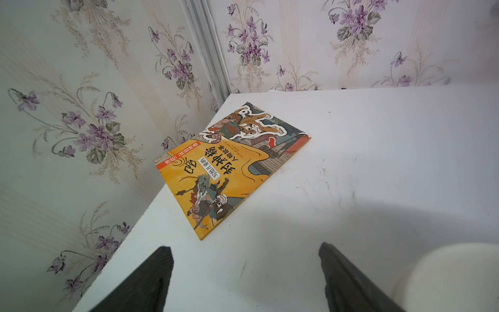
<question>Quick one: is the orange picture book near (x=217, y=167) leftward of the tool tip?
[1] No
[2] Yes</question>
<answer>[2]</answer>
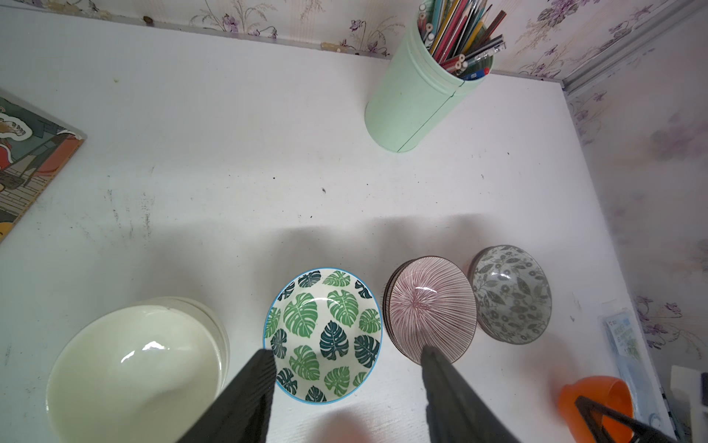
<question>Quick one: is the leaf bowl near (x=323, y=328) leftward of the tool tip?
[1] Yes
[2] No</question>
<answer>[1]</answer>
